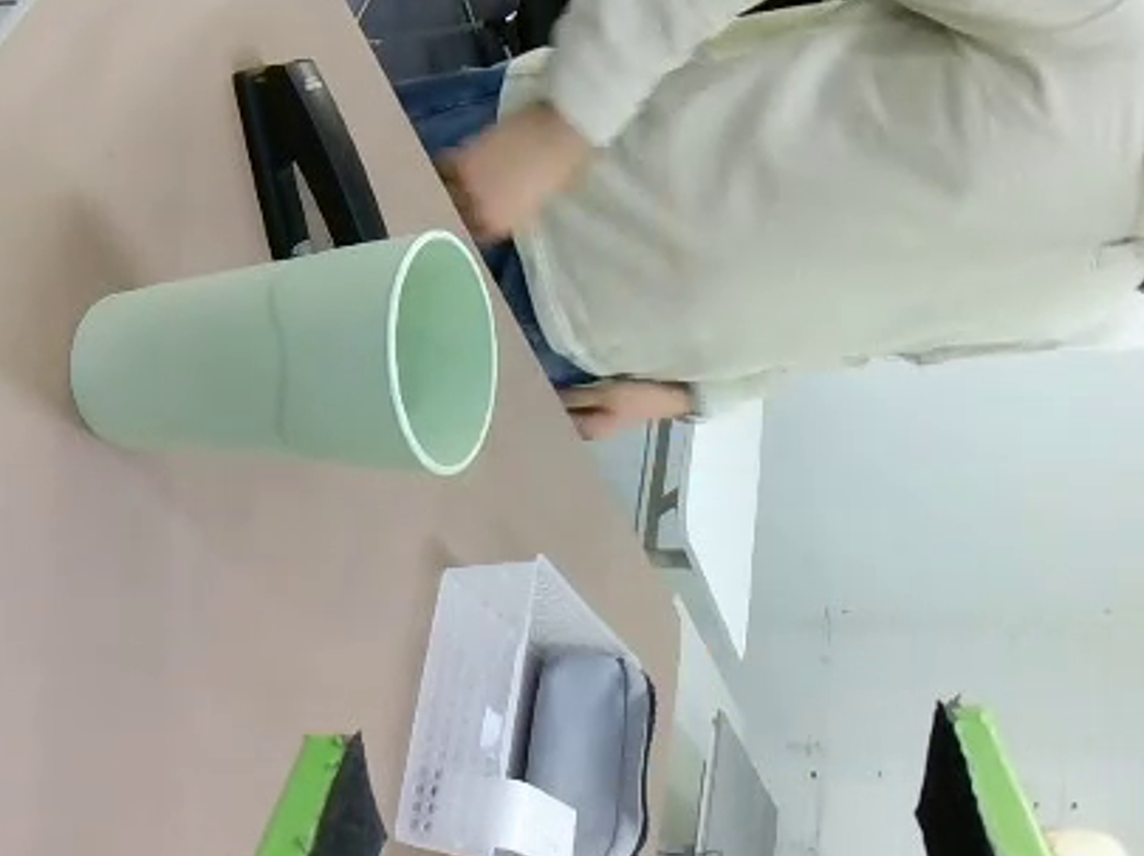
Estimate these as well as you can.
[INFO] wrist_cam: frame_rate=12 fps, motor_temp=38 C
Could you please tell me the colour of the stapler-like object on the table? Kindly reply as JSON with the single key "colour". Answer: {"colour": "black"}
Give your best guess for how wide the cup at pixel (289, 357) is. Roughly is fine. Tell me briefly. Answer: About 7 centimeters across.
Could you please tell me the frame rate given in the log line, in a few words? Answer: 12 fps
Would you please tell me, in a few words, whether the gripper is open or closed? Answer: It is open.
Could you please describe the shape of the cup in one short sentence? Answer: The cup is tall and round, tapering slightly towards its base.
